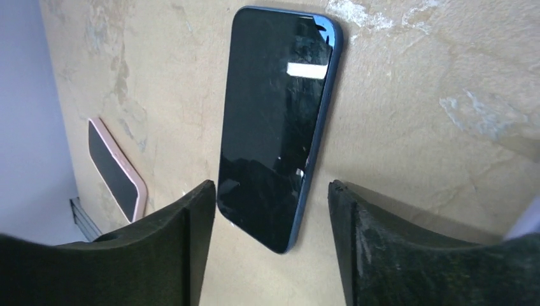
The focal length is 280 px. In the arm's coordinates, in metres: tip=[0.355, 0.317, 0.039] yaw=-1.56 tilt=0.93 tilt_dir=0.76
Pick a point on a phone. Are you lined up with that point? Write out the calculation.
Phone: pixel (286, 41)
Going straight down, the gripper lands at: (292, 177)
Gap right in the image ~ -0.004 m
Gap up in the image ~ 0.074 m
Image right, in the arm's axes = (cos(yaw), sin(yaw)) = (cos(-1.56), sin(-1.56)) = (0.011, -1.000)
Image up, in the arm's axes = (-sin(yaw), cos(yaw)) = (1.000, 0.011)
Move = gap right * image right + gap up * image up = -0.004 * (0.011, -1.000) + 0.074 * (1.000, 0.011) = (0.074, 0.005) m
Goal = tip + move = (0.355, 0.317) + (0.074, 0.005) = (0.429, 0.322) m
Length of the move = sqrt(0.074**2 + 0.005**2) = 0.074 m
Lined up (within 0.02 m)? 0.074 >= 0.02, so no
